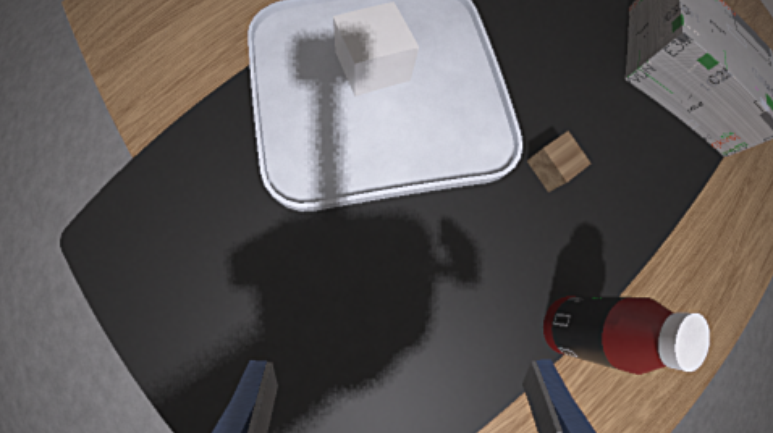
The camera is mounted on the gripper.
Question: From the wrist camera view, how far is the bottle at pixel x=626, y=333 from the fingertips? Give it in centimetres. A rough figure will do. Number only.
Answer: 14

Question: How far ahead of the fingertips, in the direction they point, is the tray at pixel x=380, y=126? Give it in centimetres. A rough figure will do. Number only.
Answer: 21

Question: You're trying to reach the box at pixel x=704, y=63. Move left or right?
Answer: right

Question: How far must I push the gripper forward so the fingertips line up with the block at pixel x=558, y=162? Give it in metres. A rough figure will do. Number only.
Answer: 0.18

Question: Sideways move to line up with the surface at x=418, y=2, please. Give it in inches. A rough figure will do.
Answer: right: 1

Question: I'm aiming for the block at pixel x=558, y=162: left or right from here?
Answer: right

